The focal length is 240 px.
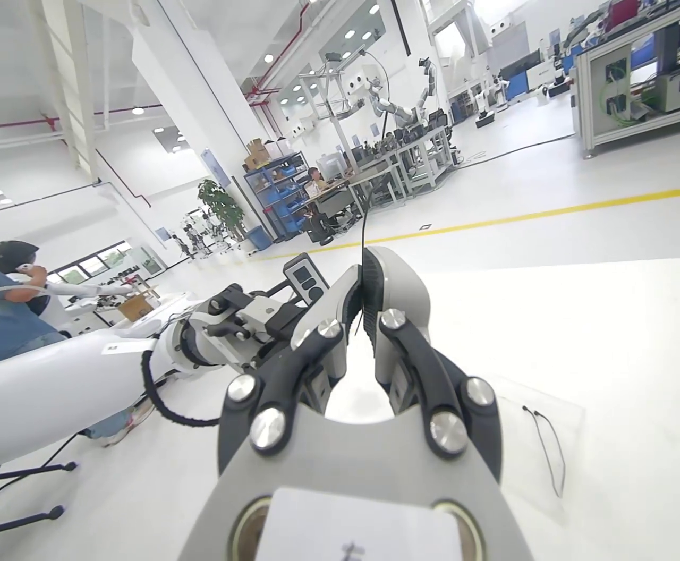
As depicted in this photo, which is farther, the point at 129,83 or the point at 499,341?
the point at 129,83

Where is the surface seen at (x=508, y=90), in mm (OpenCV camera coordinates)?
(3290, -3845, 5283)

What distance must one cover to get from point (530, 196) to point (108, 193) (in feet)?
26.317

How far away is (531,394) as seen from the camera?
306 mm

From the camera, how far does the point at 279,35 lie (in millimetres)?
5404

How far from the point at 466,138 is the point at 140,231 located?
25.988 feet

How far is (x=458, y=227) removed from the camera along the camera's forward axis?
7.844 ft

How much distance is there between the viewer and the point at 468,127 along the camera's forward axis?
18.713ft

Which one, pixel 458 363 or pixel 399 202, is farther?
pixel 399 202

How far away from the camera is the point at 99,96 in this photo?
15.627 ft

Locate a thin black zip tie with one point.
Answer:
(363, 228)

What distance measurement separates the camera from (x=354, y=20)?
534.4 cm

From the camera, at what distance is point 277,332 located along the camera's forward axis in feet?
0.529

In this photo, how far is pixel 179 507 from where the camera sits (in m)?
1.133

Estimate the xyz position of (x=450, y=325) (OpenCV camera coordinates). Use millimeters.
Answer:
(177, 123, 462)

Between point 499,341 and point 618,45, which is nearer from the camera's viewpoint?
point 499,341

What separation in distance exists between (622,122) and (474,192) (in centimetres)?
133.6

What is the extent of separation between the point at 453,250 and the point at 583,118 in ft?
6.266
